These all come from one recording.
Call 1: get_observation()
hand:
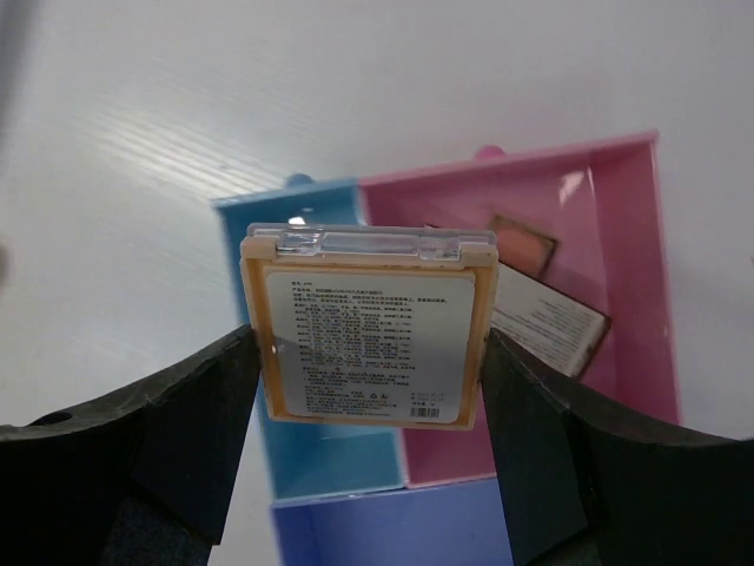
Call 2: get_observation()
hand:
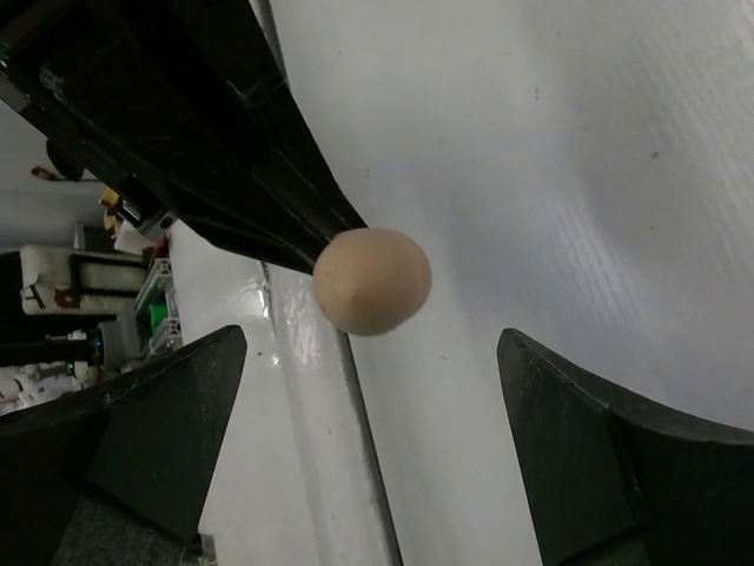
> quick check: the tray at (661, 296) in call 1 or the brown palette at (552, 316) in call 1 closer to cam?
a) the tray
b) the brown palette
a) the tray
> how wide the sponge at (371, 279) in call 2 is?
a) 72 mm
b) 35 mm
b) 35 mm
